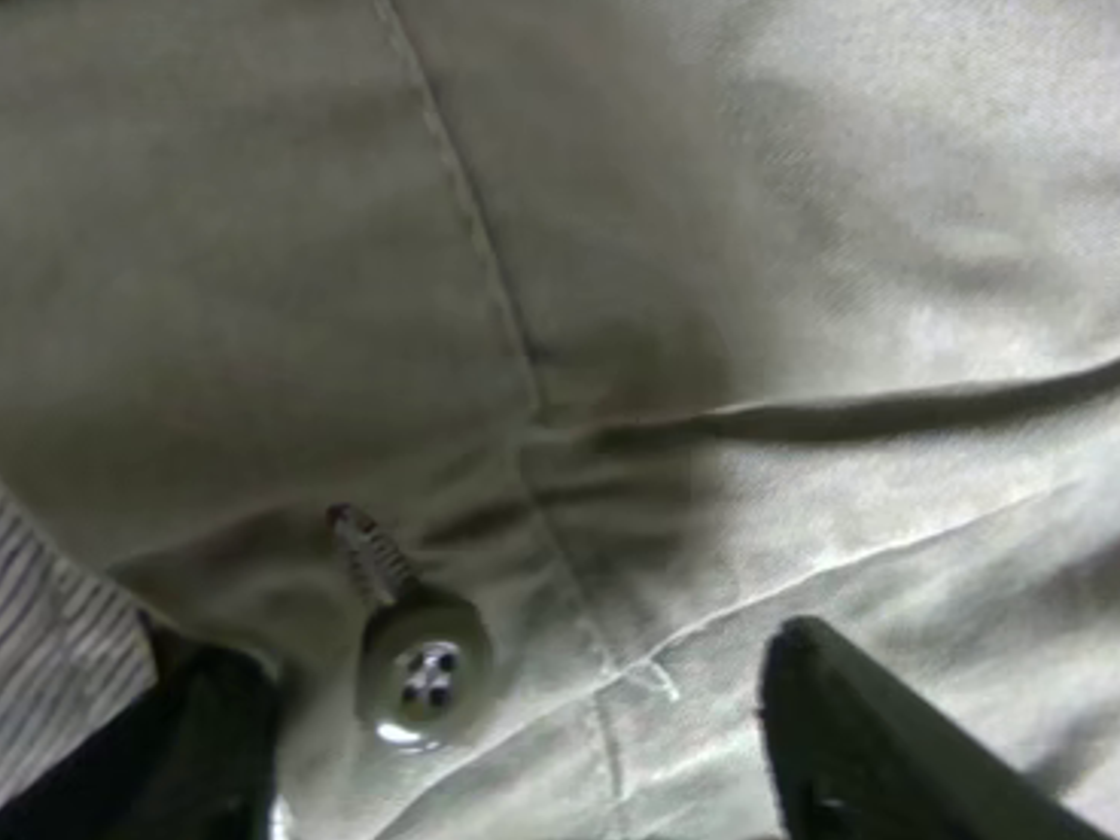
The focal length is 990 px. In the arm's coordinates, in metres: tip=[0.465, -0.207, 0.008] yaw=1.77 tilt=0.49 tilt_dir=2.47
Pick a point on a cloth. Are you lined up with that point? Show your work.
Cloth: at (759, 193)
Going straight down, the gripper lands at: (489, 634)
Error right in the picture ~ 0.033 m
Error up in the picture ~ 0.045 m
Picture right, in the arm's axes = (cos(yaw), sin(yaw)) = (cos(1.77), sin(1.77)) = (-0.198, 0.980)
Picture up, in the arm's axes = (-sin(yaw), cos(yaw)) = (-0.980, -0.198)
Move = error right * picture right + error up * picture up = 0.033 * (-0.198, 0.980) + 0.045 * (-0.980, -0.198) = (-0.051, 0.023) m
Target = tip + move = (0.465, -0.207) + (-0.051, 0.023) = (0.414, -0.184) m
Distance to move = sqrt((-0.051)**2 + 0.023**2) = 0.056 m
Lined up (within 0.02 m)? 0.056 >= 0.02, so no
